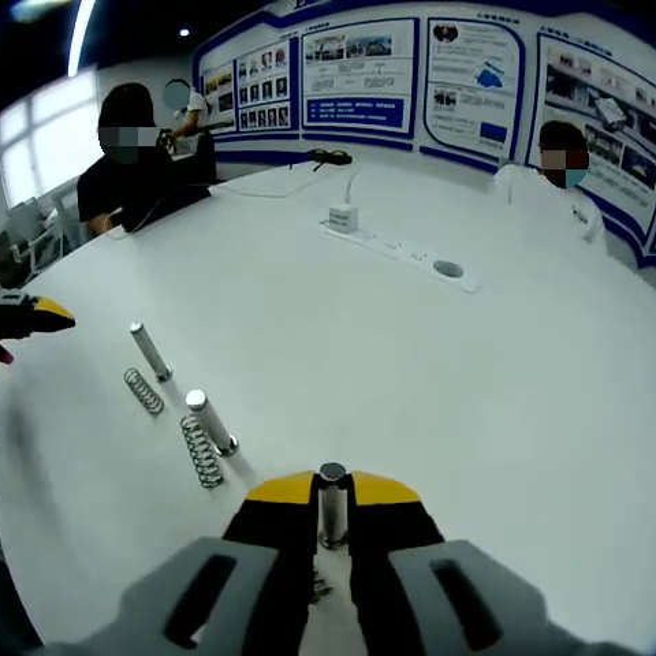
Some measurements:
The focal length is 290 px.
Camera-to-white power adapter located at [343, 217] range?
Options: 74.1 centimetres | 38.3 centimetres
38.3 centimetres
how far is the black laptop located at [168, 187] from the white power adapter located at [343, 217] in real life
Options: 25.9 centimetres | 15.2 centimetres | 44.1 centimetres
44.1 centimetres
